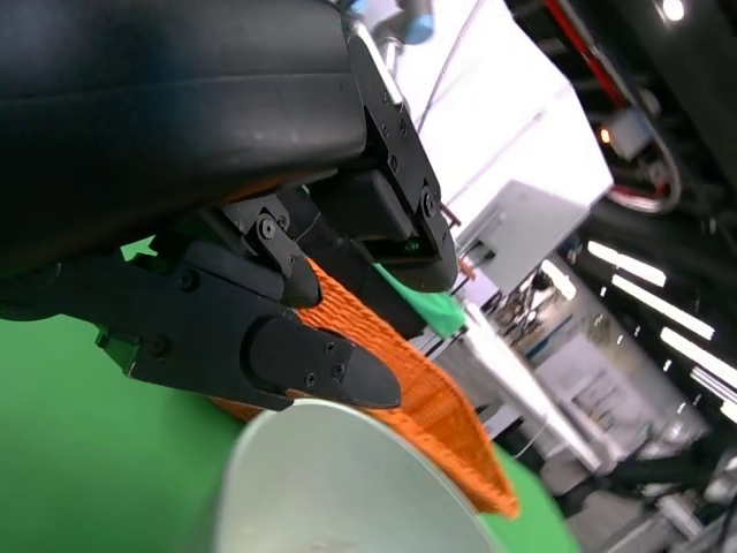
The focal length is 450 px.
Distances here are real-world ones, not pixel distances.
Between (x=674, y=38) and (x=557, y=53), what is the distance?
1236mm

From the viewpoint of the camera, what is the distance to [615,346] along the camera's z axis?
557.2 centimetres

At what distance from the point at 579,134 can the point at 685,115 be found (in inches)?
105.18

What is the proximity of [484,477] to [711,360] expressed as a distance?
6.275 m

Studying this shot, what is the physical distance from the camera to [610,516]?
2694mm

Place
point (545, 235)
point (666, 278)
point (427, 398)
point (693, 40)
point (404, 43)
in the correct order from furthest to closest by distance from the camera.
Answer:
point (666, 278), point (693, 40), point (404, 43), point (545, 235), point (427, 398)

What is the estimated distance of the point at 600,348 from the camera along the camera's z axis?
5.592m

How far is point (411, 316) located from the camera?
106.8 centimetres

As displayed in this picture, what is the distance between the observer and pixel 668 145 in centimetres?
426.6

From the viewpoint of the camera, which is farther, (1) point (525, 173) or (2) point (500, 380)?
(1) point (525, 173)

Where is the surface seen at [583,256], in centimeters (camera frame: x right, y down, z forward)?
(257.7, -27.0, 558.0)

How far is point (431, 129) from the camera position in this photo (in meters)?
2.044

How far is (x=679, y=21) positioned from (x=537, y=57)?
208.9 centimetres

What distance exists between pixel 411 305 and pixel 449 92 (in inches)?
52.64

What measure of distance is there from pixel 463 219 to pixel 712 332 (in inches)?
190.98

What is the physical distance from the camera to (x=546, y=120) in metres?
2.024

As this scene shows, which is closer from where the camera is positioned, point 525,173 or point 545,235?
point 545,235

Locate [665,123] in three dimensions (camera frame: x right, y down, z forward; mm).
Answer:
(2723, -1453, 4191)

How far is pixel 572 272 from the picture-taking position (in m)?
5.589

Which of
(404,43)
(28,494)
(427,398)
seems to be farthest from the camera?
(404,43)

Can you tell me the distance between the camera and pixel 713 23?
9.993ft

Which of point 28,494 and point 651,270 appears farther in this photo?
point 651,270

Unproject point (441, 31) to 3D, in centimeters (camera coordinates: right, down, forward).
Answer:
(27.2, -102.2, 185.5)
